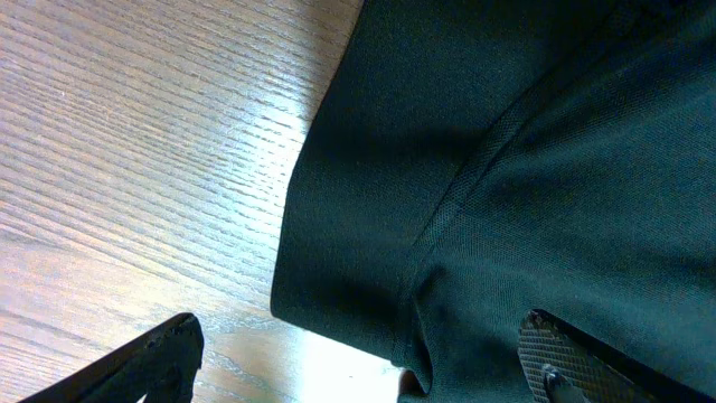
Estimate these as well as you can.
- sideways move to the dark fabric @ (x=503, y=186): right: 6.0 cm
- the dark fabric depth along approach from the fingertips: 6.7 cm
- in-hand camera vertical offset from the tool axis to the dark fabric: up: 1.2 cm
